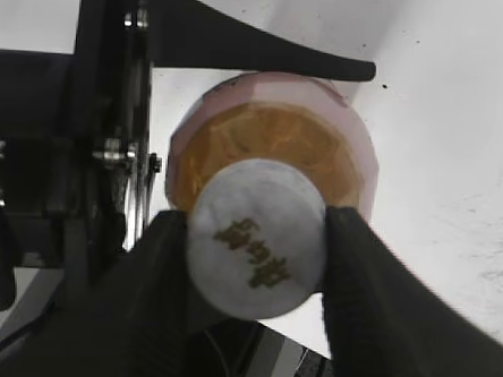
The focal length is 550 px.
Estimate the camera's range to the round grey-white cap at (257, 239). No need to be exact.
11 centimetres
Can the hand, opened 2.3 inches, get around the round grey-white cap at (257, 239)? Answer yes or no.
yes
